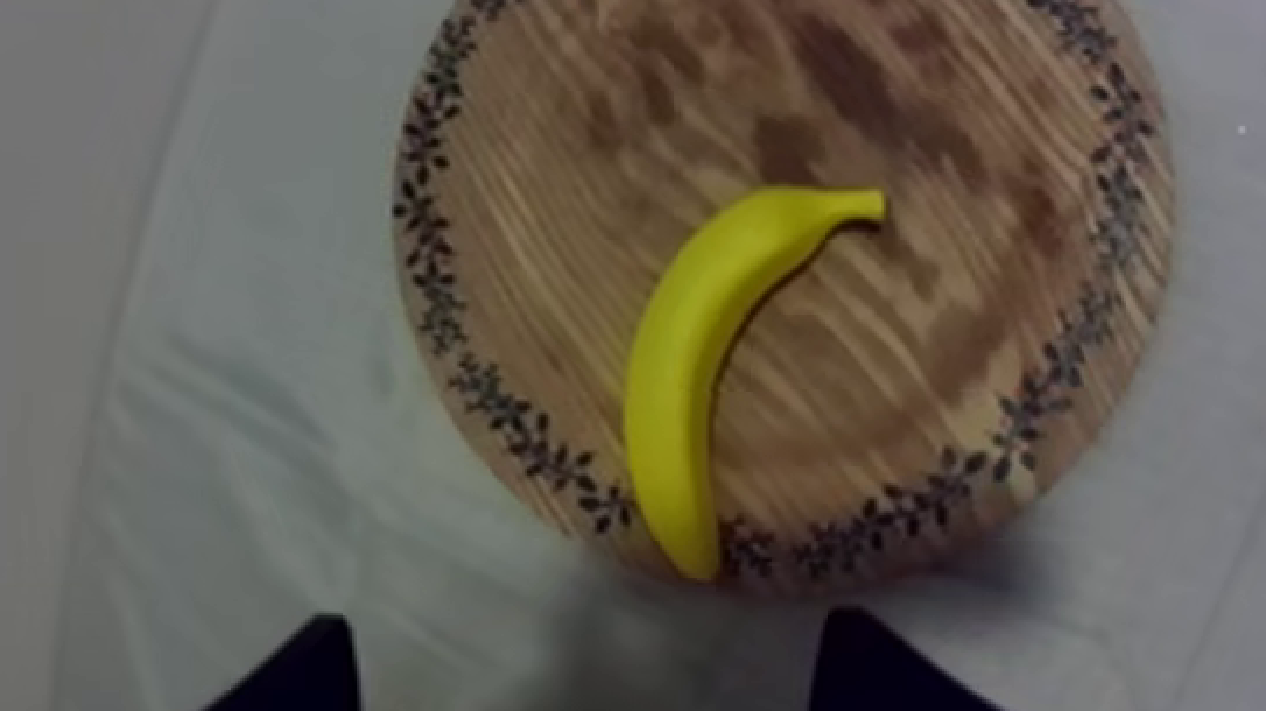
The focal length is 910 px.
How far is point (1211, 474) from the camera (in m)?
0.282
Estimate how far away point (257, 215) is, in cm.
48.4
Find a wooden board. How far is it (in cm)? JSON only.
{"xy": [656, 75], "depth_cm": 37.7}
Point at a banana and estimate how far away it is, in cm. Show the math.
Pixel: (765, 234)
Edge pixels: (645, 519), (799, 189)
Apparent span = sqrt((799 - 645)**2 + (519 - 189)**2) = 364 px
Physical span ~ 14.1 cm
Distance from the camera = focal length * physical span / apparent span = 910 * 14.1 / 364 = 35.2 cm
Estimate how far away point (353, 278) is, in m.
0.456
